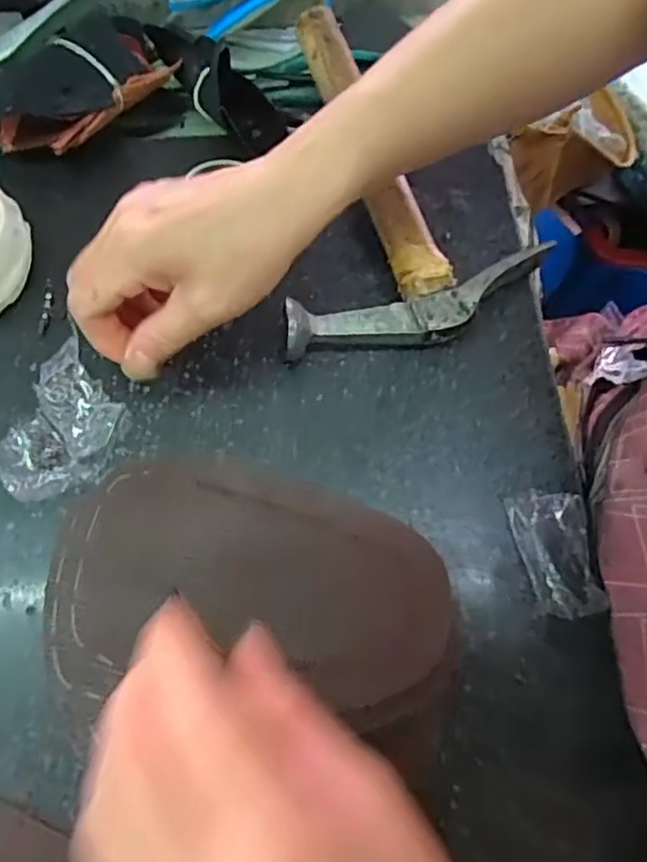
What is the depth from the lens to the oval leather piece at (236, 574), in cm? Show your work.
Opposite edges: (47, 584), (455, 605)
True size across the line of sight ~ 18.2 cm
Apparent size = sqrt((455 - 47)**2 + (605 - 584)**2) = 409 px
Focal length ~ 650 px
Depth = focal length * true size / apparent size = 650 * 18.2 / 409 = 28.9 cm
